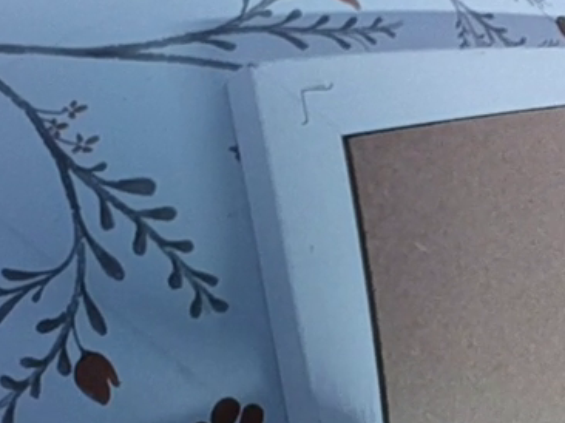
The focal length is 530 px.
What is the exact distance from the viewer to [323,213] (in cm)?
10.0

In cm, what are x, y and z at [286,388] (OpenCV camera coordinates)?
(0.1, 3.7, 10.5)

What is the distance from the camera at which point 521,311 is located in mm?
122

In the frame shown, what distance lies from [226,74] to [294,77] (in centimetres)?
1.5

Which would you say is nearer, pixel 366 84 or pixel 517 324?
pixel 366 84

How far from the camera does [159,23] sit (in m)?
0.096

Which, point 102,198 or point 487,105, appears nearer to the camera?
point 102,198

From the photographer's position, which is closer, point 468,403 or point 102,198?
point 102,198

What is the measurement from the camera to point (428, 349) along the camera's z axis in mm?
112

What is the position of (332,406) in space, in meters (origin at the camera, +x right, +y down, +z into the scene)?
(0.011, 0.040, 0.102)

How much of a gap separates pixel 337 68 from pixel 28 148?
60 millimetres

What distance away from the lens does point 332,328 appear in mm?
101

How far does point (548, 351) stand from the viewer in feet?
0.418

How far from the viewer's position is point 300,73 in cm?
9.5

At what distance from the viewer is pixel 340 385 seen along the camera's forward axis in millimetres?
102

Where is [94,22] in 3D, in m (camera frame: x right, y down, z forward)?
(-0.035, -0.036, 0.091)

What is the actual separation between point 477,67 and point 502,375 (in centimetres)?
7.5

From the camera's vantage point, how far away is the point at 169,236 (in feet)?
0.319

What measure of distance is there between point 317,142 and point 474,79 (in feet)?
0.145

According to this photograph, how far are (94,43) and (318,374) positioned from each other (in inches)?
3.05
